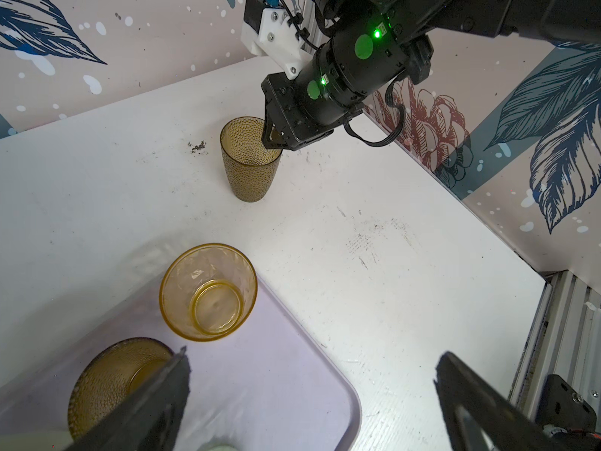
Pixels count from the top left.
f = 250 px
**Question:** Which is farther away in this picture, point [529, 34] or point [398, 287]? Use a full sentence.
**Answer:** Seen from the camera, of point [529, 34] and point [398, 287] the further one is point [398, 287].

**Question:** Between point [483, 410] and point [398, 287], how far is it? Use inches. Use a full sentence.
**Answer:** Going straight from point [398, 287] to point [483, 410] covers 12.9 inches.

**Question:** What's the distance between point [331, 305] and point [529, 34]? Use inches. Use a full sentence.
**Answer:** As the crow flies, point [331, 305] to point [529, 34] is 12.0 inches.

**Question:** How far back from the lens is point [246, 141]? Use inches. Use a full sentence.
**Answer:** The distance from the camera to point [246, 141] is 14.1 inches.

**Question:** is point [331, 305] closer than 6 inches to the camera
Return a boolean.
**Answer:** false

**Question:** At what distance from the camera does point [487, 256] appear? Use inches. Use a full sentence.
**Answer:** The distance between the lens and point [487, 256] is 17.3 inches.

**Question:** How much is the distance from point [100, 286] to point [487, 256]? Use inches. Use a full sentence.
**Answer:** Between point [100, 286] and point [487, 256], the distance is 22.9 inches.

